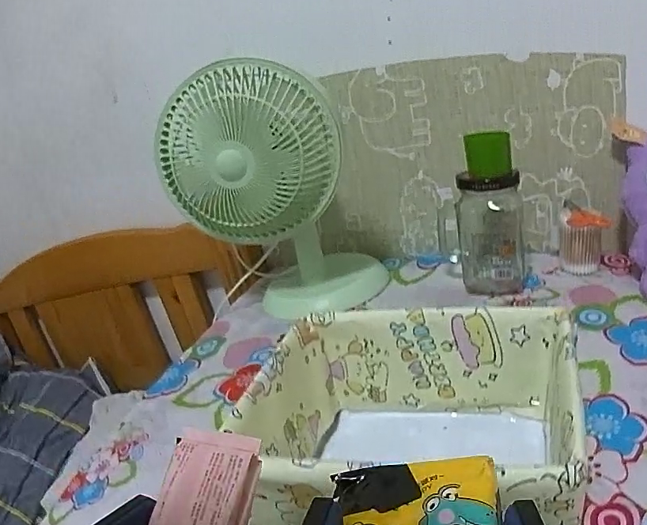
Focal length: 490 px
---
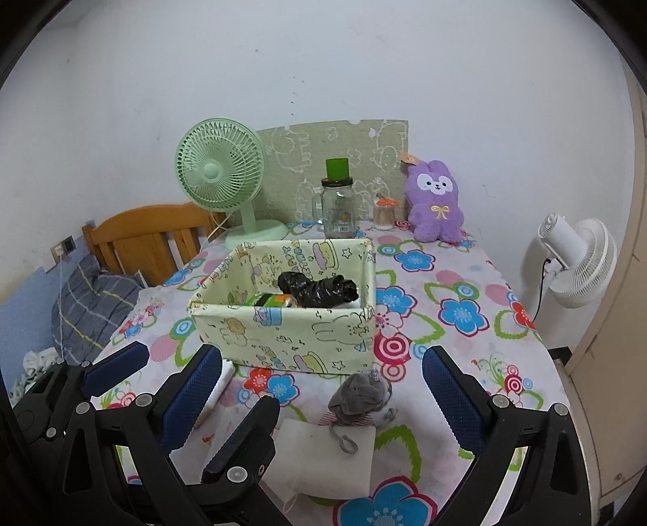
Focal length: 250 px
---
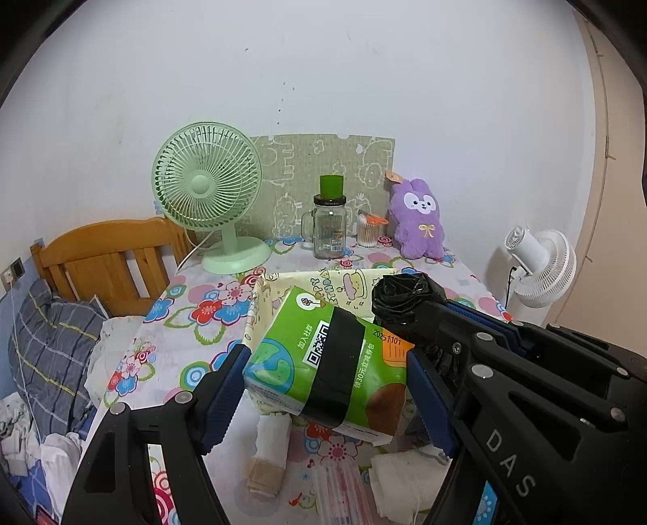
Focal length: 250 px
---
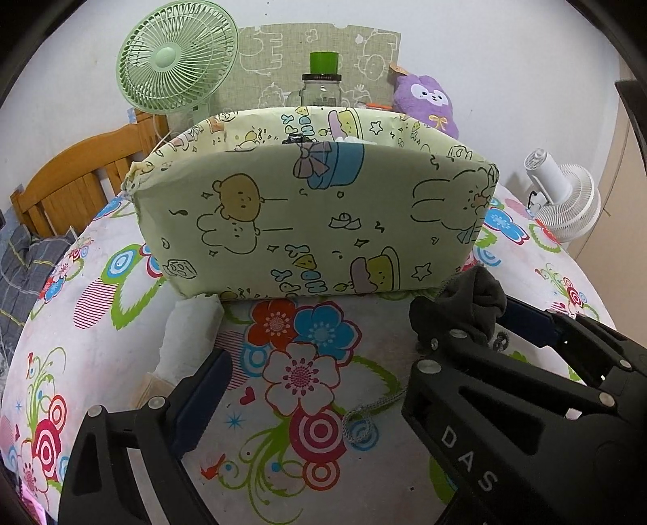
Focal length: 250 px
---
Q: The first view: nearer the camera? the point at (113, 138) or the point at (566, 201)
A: The point at (566, 201).
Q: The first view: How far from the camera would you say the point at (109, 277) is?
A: 0.943 m.
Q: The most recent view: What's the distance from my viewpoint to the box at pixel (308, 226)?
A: 0.116 m.
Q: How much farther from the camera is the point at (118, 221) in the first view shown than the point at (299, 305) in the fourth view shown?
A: 0.753 m.
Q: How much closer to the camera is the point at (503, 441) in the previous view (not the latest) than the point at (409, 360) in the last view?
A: 0.100 m.
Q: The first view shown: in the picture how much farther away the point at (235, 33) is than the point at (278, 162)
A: 0.194 m.
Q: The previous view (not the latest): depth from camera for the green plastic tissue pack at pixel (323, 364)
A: 0.104 m.
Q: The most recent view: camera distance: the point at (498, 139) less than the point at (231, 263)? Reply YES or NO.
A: NO.
